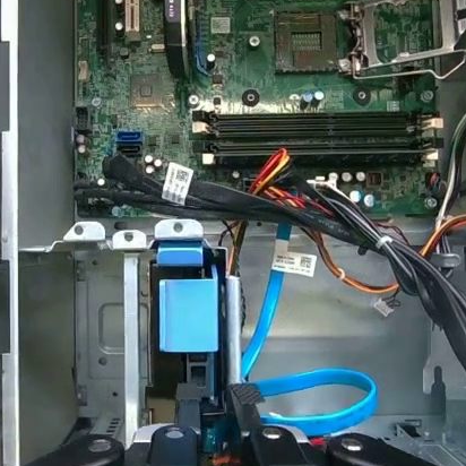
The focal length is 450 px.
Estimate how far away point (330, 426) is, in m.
0.159
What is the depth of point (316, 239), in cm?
26.6
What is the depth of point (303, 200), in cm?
24.7
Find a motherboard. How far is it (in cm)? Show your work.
Location: (212, 62)
Endpoints: (77, 85), (434, 85)
Apparent size = 434 - 77 = 357 px
Real size ≈ 24.2 cm
Distance from the camera = focal length * real size / apparent size = 450 * 24.2 / 357 = 30.5 cm
